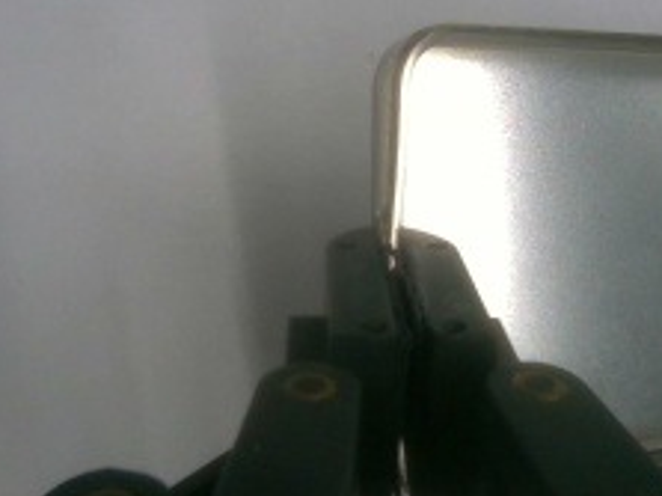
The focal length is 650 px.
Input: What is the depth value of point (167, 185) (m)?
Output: about 0.141 metres
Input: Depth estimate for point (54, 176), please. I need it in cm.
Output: about 13.4 centimetres
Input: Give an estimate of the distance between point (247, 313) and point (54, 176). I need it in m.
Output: about 0.050 metres
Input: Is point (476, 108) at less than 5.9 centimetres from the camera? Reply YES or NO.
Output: NO
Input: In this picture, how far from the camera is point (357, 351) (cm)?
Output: about 7.5 centimetres
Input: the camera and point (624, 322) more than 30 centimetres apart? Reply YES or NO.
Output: NO
